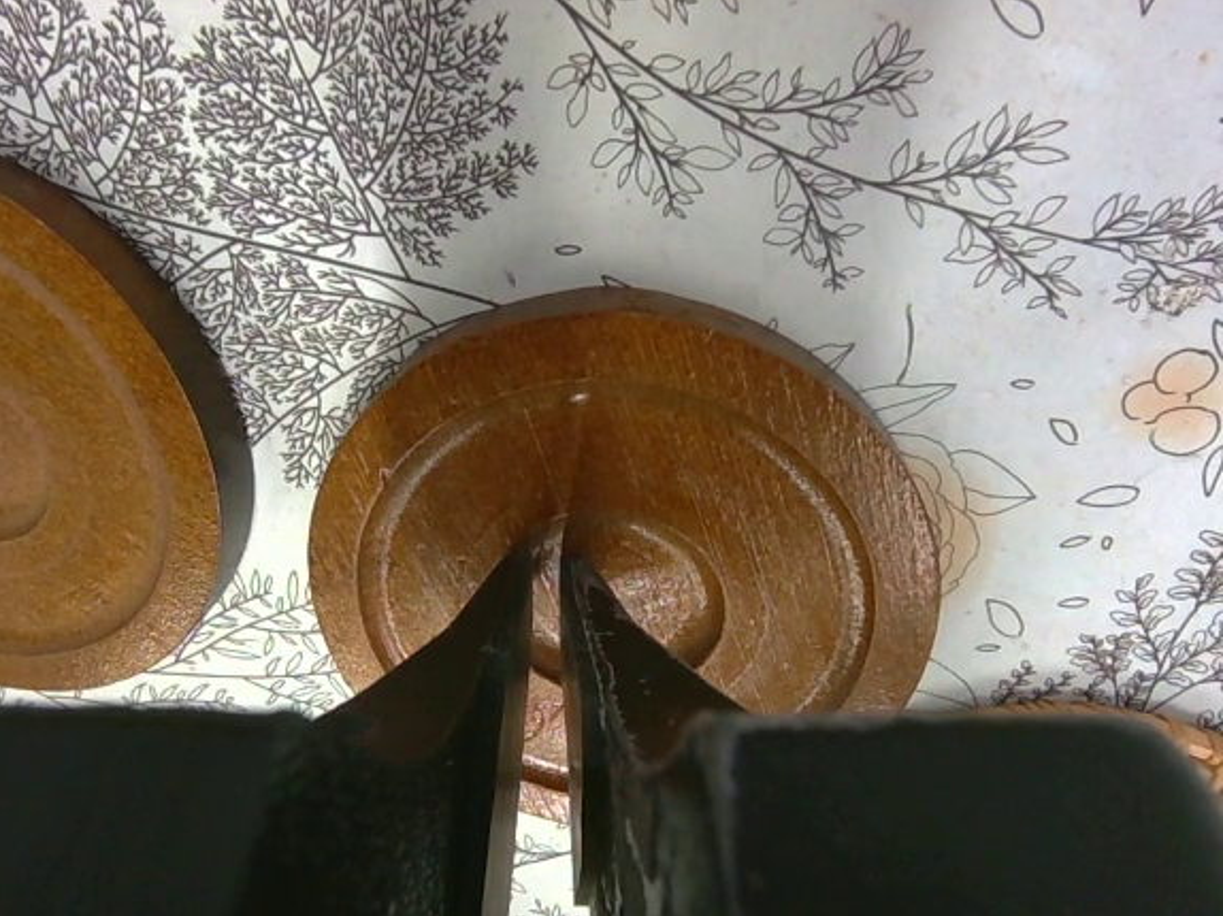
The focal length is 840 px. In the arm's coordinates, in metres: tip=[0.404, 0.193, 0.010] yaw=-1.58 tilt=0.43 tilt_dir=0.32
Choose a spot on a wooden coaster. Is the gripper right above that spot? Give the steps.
Wooden coaster: at (56, 467)
Going straight down, the gripper lands at: (549, 554)
Gap right in the image ≈ -0.089 m
Gap up in the image ≈ 0.016 m
Image right, in the arm's axes = (cos(yaw), sin(yaw)) = (cos(-1.58), sin(-1.58)) = (-0.009, -1.000)
Image up, in the arm's axes = (-sin(yaw), cos(yaw)) = (1.000, -0.009)
Move = gap right · image right + gap up · image up = -0.089 · (-0.009, -1.000) + 0.016 · (1.000, -0.009) = (0.017, 0.089) m
New position = tip + move = (0.404, 0.193) + (0.017, 0.089) = (0.421, 0.282) m
Distance to move = √(0.017² + 0.089²) = 0.091 m
Lined up (within 0.02 m)? 0.091 ≥ 0.02, so no
